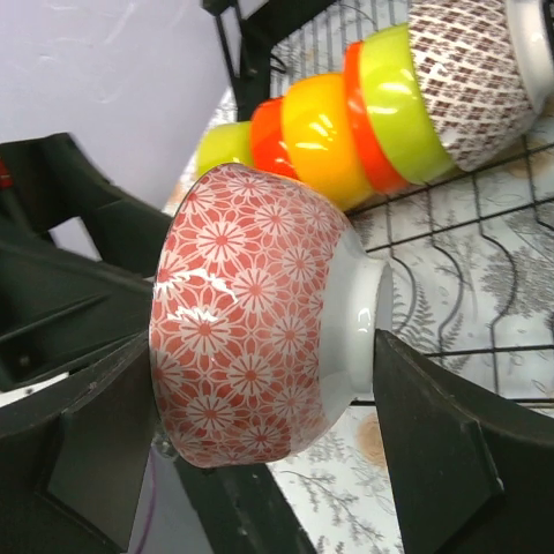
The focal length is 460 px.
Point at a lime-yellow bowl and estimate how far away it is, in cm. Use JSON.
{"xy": [406, 135], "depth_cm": 28.3}
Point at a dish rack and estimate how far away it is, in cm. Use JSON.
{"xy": [496, 251], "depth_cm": 32.4}
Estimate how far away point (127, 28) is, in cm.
55.3
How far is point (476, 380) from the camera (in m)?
0.318
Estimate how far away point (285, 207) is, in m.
0.138
